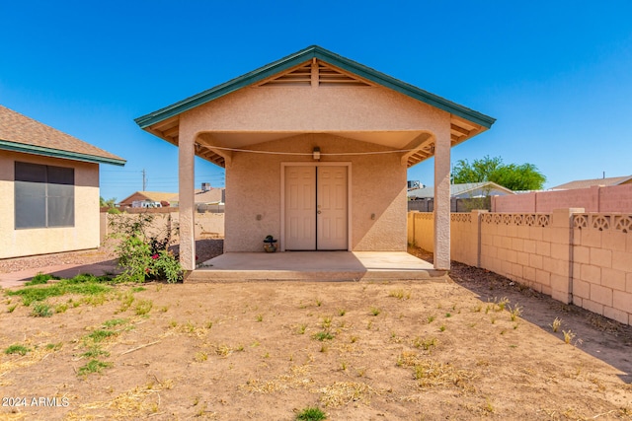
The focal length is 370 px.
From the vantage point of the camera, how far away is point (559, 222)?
5871mm

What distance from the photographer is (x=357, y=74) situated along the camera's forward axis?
7.07 meters

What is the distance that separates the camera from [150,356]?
377 cm

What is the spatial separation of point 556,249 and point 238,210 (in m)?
7.81

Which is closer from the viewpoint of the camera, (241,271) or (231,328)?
(231,328)

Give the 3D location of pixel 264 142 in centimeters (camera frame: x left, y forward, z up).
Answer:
(151, 1074, 199)

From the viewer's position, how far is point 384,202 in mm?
10781

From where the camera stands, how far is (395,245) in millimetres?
10859

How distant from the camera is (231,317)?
511cm

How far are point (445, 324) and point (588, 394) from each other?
6.38 ft

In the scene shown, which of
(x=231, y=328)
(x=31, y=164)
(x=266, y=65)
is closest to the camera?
(x=231, y=328)

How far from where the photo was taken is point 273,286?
7.06 metres

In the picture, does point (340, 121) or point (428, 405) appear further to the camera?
point (340, 121)

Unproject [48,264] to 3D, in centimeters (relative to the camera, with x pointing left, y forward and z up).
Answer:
(722, 995, -147)

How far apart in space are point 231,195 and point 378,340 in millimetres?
7524

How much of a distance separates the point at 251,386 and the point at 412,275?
4996 millimetres

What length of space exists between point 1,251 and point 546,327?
12745mm

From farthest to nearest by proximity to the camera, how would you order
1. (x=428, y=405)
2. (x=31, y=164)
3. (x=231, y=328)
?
(x=31, y=164)
(x=231, y=328)
(x=428, y=405)

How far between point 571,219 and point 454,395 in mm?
4124

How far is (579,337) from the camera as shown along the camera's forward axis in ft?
13.9

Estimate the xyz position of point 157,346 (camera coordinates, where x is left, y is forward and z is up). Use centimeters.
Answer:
(174, 405, -150)

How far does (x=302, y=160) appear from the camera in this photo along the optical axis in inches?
424

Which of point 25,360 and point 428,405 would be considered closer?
point 428,405
